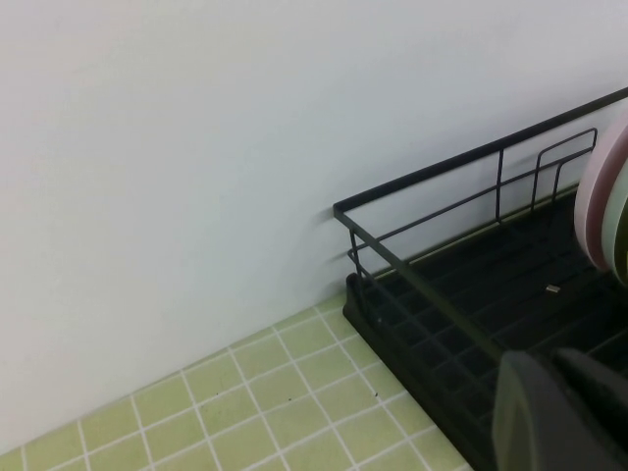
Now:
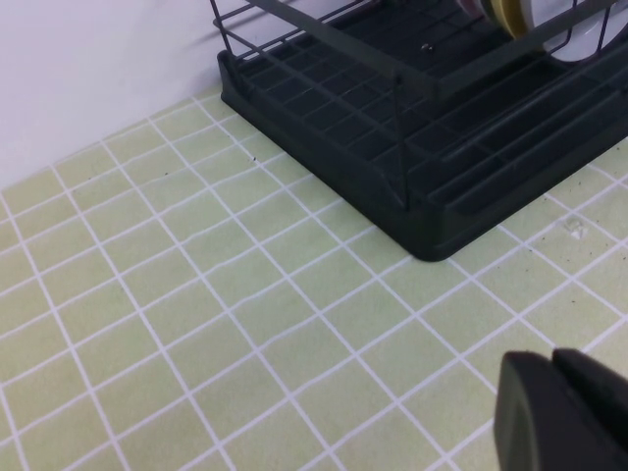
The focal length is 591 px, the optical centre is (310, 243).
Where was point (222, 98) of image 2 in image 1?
[343, 313]
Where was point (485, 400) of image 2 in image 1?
out of view
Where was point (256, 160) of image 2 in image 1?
[378, 396]
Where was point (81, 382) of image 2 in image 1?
out of view
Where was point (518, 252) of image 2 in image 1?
out of view
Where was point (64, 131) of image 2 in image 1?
[199, 343]
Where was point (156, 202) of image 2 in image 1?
[280, 435]
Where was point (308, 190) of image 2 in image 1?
[432, 446]
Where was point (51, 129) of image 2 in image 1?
[188, 342]
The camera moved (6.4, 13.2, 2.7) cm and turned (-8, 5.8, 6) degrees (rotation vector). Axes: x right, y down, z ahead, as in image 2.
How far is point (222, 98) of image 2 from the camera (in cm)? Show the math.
In image 1: (343, 313)
Lens distortion: small
With the camera's turn undone = (343, 313) rotated by (8, -5.8, -6) degrees = (286, 230)
Parallax in y = 230 - 98 = 132 px
Pixels from centre = 230 - 243 = -13 px
Depth = (focal length × move down - pixels from centre × move ahead) / parallax = (591 × 13.2 - (-13) × 2.7) / 132 = (7801.2 - (-35.1)) / 132 = 7836.3 / 132 = 59.4 cm
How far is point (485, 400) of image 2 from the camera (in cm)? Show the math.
In image 1: out of view, so can't triangulate
Depth ≈ 34.5 cm
